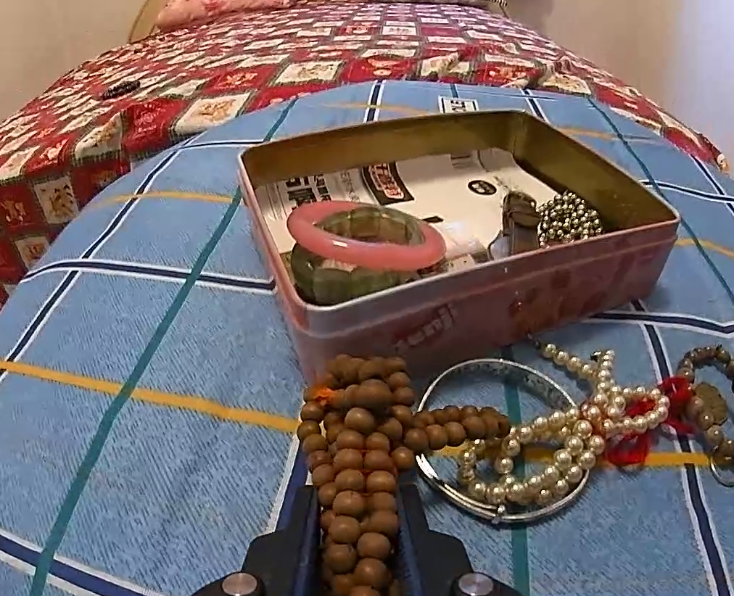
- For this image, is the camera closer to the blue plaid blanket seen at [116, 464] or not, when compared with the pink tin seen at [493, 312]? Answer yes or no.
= Yes
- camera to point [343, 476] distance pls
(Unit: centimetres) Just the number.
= 11
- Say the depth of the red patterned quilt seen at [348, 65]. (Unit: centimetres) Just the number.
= 55
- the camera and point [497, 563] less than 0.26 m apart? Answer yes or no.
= Yes
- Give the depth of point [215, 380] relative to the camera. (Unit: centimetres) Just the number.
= 17
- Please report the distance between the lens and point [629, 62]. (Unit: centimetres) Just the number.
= 180
